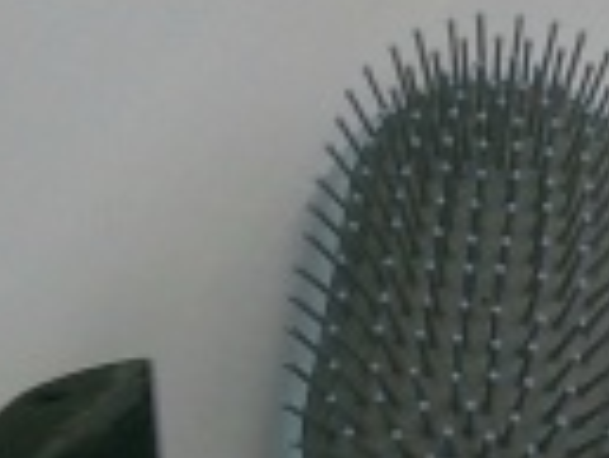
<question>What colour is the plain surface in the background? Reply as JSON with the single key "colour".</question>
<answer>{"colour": "grey"}</answer>
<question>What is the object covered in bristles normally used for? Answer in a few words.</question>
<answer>Brushing and detangling hair</answer>
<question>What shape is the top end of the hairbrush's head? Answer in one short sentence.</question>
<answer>The top end of the hairbrush's head is rounded.</answer>
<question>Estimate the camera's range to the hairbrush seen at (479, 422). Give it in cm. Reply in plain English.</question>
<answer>It's about 17.9 cm away.</answer>
